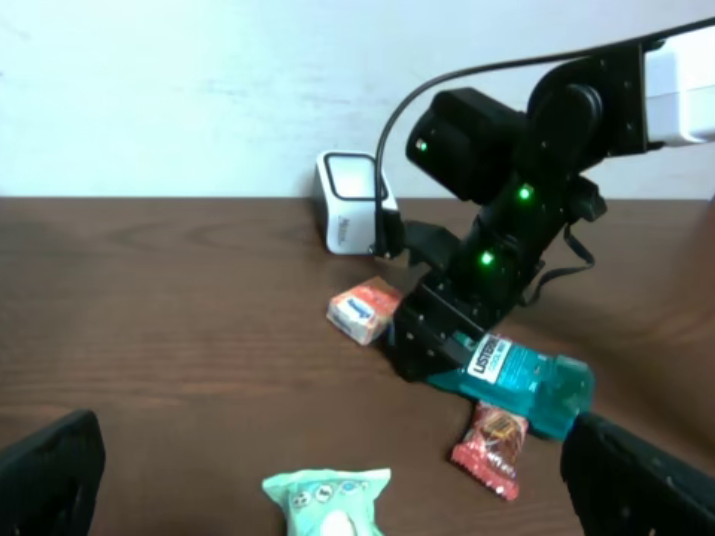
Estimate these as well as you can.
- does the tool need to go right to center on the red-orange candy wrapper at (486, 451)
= yes
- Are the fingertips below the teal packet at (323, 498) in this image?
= no
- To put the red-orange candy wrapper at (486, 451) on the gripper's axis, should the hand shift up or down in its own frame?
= down
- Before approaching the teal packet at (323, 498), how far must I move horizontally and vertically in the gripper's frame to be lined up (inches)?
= 0.1 left, then 7.5 down
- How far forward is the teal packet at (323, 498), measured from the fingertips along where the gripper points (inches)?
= 5.4
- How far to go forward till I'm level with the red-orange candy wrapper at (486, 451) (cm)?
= 19.4
